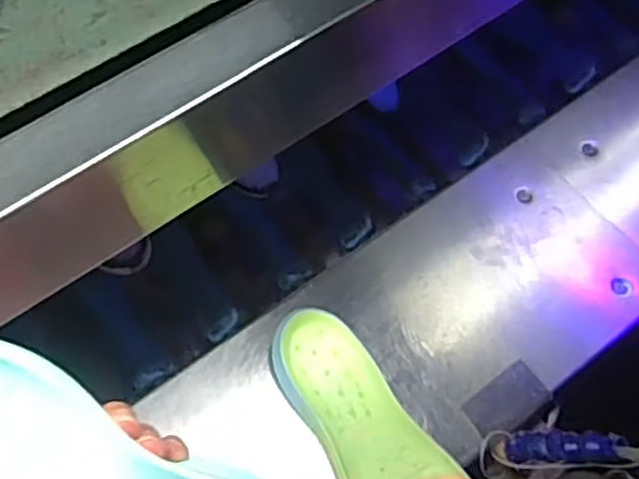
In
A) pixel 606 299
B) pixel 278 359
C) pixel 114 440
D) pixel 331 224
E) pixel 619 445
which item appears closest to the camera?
pixel 114 440

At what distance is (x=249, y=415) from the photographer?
2.381 ft

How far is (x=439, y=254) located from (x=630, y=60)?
429mm

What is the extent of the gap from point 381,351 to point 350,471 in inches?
5.03

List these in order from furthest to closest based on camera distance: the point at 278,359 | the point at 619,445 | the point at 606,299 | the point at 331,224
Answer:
1. the point at 331,224
2. the point at 606,299
3. the point at 278,359
4. the point at 619,445

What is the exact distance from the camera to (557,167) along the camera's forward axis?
0.872 metres

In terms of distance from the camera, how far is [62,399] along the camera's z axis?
0.969ft

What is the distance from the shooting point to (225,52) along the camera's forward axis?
1.264 ft

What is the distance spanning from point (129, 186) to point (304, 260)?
0.741ft

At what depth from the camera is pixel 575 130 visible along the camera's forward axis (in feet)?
2.915

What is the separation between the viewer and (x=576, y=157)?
2.905 feet

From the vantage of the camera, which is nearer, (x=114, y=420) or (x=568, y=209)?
(x=114, y=420)

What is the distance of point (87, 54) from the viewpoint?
0.390 m

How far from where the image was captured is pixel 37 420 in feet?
0.954

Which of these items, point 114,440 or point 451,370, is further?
point 451,370

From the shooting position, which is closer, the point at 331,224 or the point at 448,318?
the point at 448,318

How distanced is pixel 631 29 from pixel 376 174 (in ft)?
1.410

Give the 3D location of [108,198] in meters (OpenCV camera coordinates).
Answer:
(-0.236, -0.046, 0.799)

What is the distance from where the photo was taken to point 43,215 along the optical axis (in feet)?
2.594

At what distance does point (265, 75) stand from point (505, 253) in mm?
336

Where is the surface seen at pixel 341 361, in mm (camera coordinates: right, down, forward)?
(20, 118, 716)

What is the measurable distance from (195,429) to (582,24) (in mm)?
751

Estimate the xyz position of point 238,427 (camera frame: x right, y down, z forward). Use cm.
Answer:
(-8.1, 18.6, 72.1)
